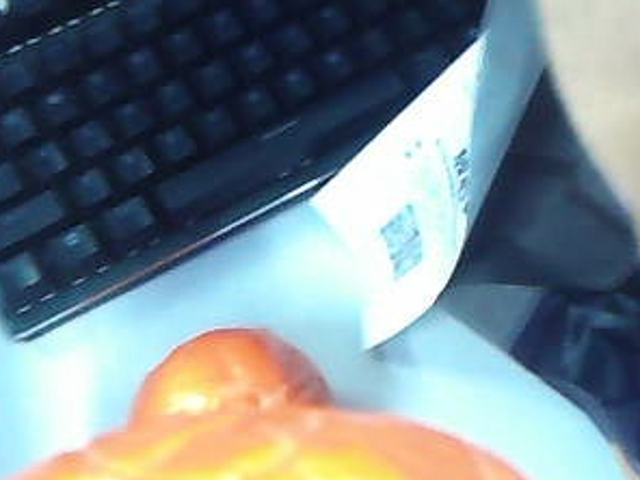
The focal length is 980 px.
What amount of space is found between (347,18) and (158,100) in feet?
0.293

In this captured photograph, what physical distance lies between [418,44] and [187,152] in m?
0.111

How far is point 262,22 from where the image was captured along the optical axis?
43.1 centimetres

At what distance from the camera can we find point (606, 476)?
0.387m

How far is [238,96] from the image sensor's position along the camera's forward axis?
420mm

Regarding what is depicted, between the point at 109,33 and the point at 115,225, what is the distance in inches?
3.40

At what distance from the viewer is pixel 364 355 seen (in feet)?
1.344

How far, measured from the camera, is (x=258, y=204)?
1.369ft

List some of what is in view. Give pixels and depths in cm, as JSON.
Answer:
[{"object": "black keyboard", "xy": [180, 98], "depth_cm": 41.8}]

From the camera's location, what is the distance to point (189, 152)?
41.0 centimetres

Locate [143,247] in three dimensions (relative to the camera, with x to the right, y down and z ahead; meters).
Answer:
(-0.072, 0.003, 0.407)

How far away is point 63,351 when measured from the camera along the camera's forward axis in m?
0.414

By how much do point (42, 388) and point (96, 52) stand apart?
142mm

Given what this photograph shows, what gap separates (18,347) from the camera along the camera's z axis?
415 mm

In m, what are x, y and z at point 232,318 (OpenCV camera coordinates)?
(-0.037, 0.034, 0.418)
